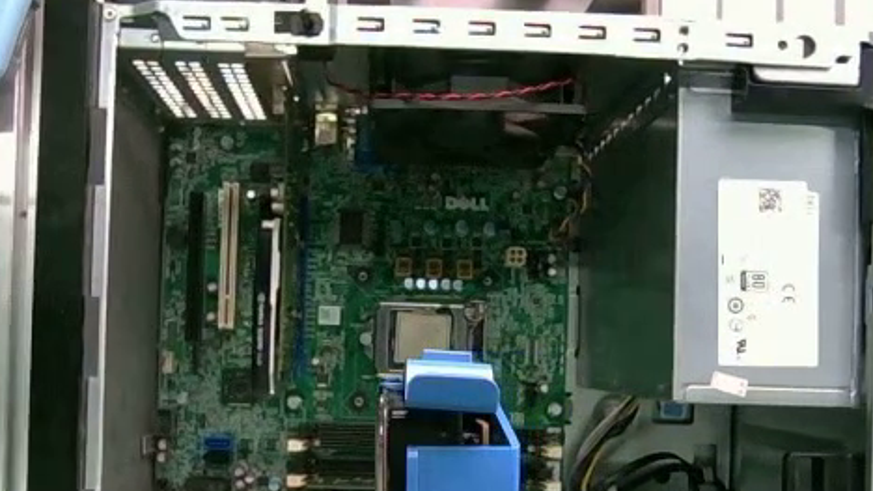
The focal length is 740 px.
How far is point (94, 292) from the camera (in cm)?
29.0
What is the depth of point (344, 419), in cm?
44.0
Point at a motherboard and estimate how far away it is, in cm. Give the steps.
Location: (321, 264)
Edge pixels: (160, 316), (565, 331)
Span in pixels = √((565 - 160)² + (331 - 316)²) = 405 px
Real span ≈ 24.3 cm
Distance = focal length · real span / span in pixels = 740 · 24.3 / 405 = 44.4 cm
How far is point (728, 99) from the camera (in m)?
0.307
